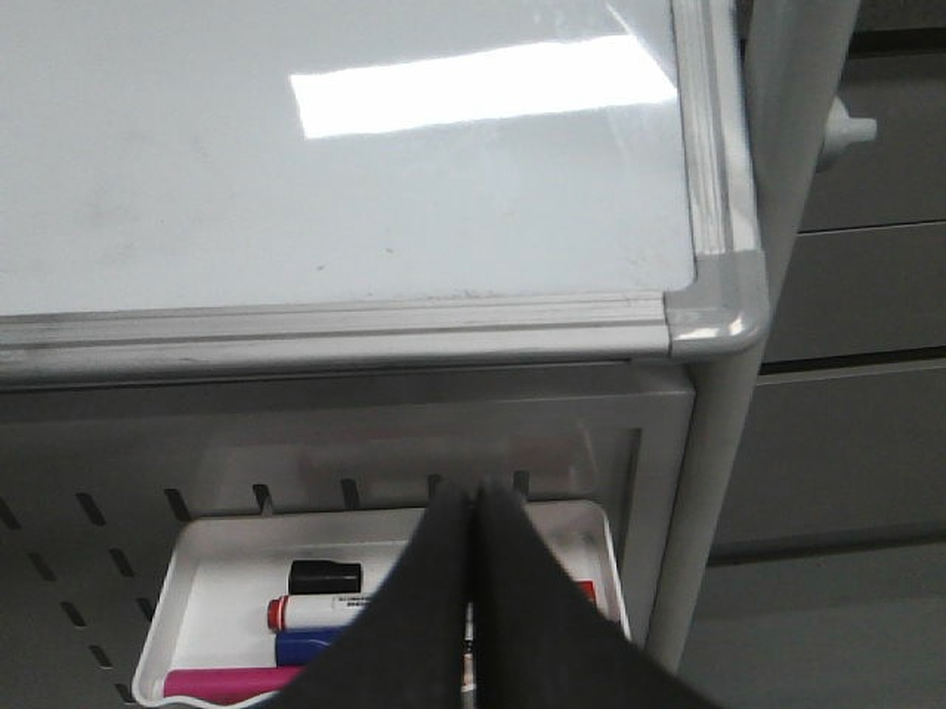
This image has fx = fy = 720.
### if the hand moves 300mm straight ahead, does it still fall short of the marker at (287, 612)
Return a boolean.
false

### Please report the left/right offset of the marker at (287, 612) from the gripper. Use millimeters. Number only. Positive means right.
-82

### Quick one: in the hand's frame, is the marker at (287, 612) up or down from the tool line, and how far in millimeters? Number only. Positive means down.
152

